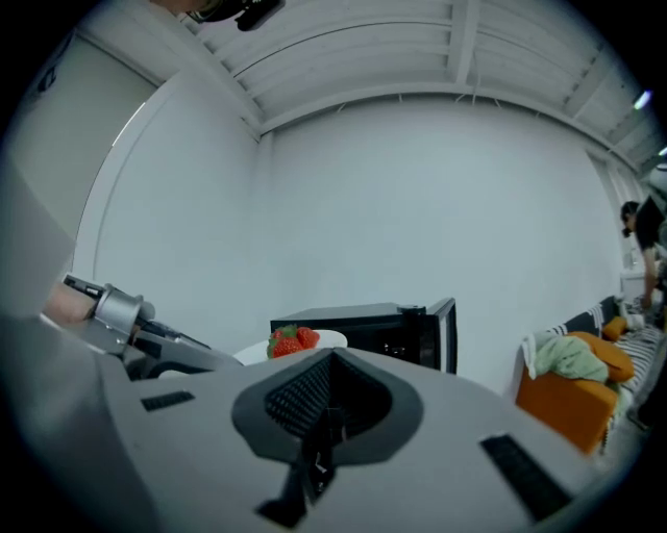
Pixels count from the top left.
From the lens, the spot at pixel (322, 198) is about 102.5 cm away.
By my estimate, the spot at pixel (463, 306) is 74.0 cm from the camera.
The spot at pixel (252, 275) appears at a camera distance of 108.4 cm.
The spot at pixel (408, 223) lies at roughly 87.0 cm from the camera.
The z-distance from the camera to the spot at pixel (389, 176) is 92.7 cm.
The distance from the camera to the spot at pixel (364, 237) comes out to 92.7 cm.
The real-world distance between the spot at pixel (330, 354) and the spot at pixel (364, 237) is approximately 87.9 cm.
Relative to the camera, the spot at pixel (330, 354) sits at a depth of 10.2 cm.
